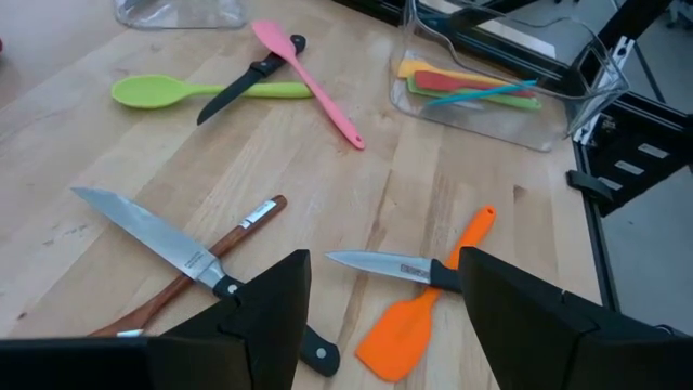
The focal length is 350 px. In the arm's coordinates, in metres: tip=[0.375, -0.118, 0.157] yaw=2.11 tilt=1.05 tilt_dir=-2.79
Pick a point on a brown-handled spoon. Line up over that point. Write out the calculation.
Brown-handled spoon: pixel (234, 234)
Where the gripper would land: (292, 371)
Gap right in the image ≈ -0.055 m
Gap up in the image ≈ 0.090 m
Image right, in the arm's axes = (cos(yaw), sin(yaw)) = (cos(2.11), sin(2.11)) = (-0.513, 0.858)
Image up, in the arm's axes = (-sin(yaw), cos(yaw)) = (-0.858, -0.513)
Move = gap right · image right + gap up · image up = -0.055 · (-0.513, 0.858) + 0.090 · (-0.858, -0.513) = (-0.049, -0.093) m
Target = tip + move = (0.375, -0.118) + (-0.049, -0.093) = (0.326, -0.211) m
Length of the move = √((-0.049)² + (-0.093)²) = 0.105 m
Lined up before the move (within 0.02 m)? 0.105 ≥ 0.02, so no
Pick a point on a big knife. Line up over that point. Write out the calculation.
Big knife: pixel (162, 238)
Where the gripper would land: (292, 371)
Gap right in the image ≈ -0.100 m
Gap up in the image ≈ 0.074 m
Image right, in the arm's axes = (cos(yaw), sin(yaw)) = (cos(2.11), sin(2.11)) = (-0.513, 0.858)
Image up, in the arm's axes = (-sin(yaw), cos(yaw)) = (-0.858, -0.513)
Move = gap right · image right + gap up · image up = -0.100 · (-0.513, 0.858) + 0.074 · (-0.858, -0.513) = (-0.012, -0.124) m
Target = tip + move = (0.375, -0.118) + (-0.012, -0.124) = (0.363, -0.242) m
Length of the move = √((-0.012)² + (-0.124)²) = 0.125 m
Lined up before the move (within 0.02 m)? 0.125 ≥ 0.02, so no
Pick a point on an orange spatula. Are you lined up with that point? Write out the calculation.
Orange spatula: pixel (417, 324)
Where the gripper would land: (292, 371)
Gap right in the image ≈ 0.089 m
Gap up in the image ≈ 0.035 m
Image right, in the arm's axes = (cos(yaw), sin(yaw)) = (cos(2.11), sin(2.11)) = (-0.513, 0.858)
Image up, in the arm's axes = (-sin(yaw), cos(yaw)) = (-0.858, -0.513)
Move = gap right · image right + gap up · image up = 0.089 · (-0.513, 0.858) + 0.035 · (-0.858, -0.513) = (-0.076, 0.058) m
Target = tip + move = (0.375, -0.118) + (-0.076, 0.058) = (0.299, -0.060) m
Length of the move = √((-0.076)² + 0.058²) = 0.096 m
Lined up (within 0.02 m)? 0.096 ≥ 0.02, so no
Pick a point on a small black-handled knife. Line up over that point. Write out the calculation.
Small black-handled knife: pixel (395, 267)
Where the gripper would land: (292, 371)
Gap right in the image ≈ 0.071 m
Gap up in the image ≈ 0.075 m
Image right, in the arm's axes = (cos(yaw), sin(yaw)) = (cos(2.11), sin(2.11)) = (-0.513, 0.858)
Image up, in the arm's axes = (-sin(yaw), cos(yaw)) = (-0.858, -0.513)
Move = gap right · image right + gap up · image up = 0.071 · (-0.513, 0.858) + 0.075 · (-0.858, -0.513) = (-0.101, 0.022) m
Target = tip + move = (0.375, -0.118) + (-0.101, 0.022) = (0.274, -0.096) m
Length of the move = √((-0.101)² + 0.022²) = 0.103 m
Lined up before the move (within 0.02 m)? 0.103 ≥ 0.02, so no
